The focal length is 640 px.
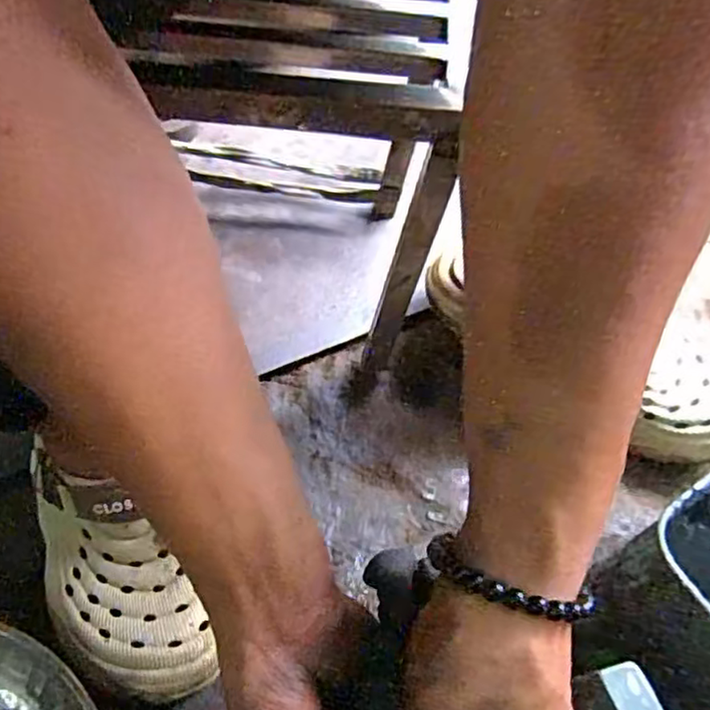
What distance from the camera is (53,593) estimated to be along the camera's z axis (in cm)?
37.0

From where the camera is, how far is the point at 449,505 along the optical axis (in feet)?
1.66

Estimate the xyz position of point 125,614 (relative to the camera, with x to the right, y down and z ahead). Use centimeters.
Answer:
(-14.2, 16.1, 36.1)

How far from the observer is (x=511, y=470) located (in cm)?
23.5

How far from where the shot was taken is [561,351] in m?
0.23

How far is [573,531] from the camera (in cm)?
23.4

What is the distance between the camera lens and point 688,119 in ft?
0.68

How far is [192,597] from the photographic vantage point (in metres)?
0.37

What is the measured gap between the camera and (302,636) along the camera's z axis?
256 millimetres

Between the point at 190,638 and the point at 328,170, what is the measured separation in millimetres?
465

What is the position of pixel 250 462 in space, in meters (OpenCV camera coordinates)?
(-0.040, 0.041, 0.240)

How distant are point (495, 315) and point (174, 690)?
27.7 centimetres

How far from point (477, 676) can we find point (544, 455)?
85 millimetres

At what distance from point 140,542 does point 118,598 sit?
0.04m

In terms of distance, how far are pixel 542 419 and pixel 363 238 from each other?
1.527 ft

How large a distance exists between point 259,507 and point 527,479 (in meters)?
0.10

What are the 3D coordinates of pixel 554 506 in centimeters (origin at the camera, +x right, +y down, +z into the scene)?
(6.6, 5.4, 23.3)

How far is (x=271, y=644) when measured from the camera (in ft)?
0.82
